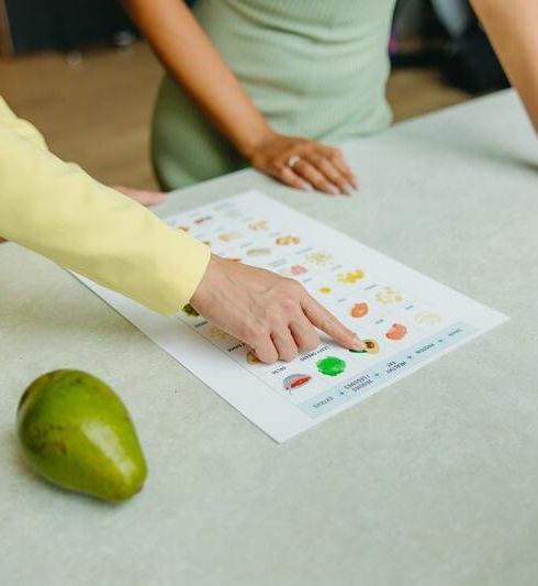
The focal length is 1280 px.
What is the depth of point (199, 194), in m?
1.25
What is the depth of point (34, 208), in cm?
92.5
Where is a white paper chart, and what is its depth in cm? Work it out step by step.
Location: (339, 287)
Edges: (79, 277), (497, 323)
Apparent size = sqrt((497 - 79)^2 + (323 - 277)^2) = 421 px
Physical size: about 33.0 cm
Distance from the camera = focal length * physical size / apparent size = 1280 * 33.0 / 421 = 100.3 cm
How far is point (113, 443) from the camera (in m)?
0.83
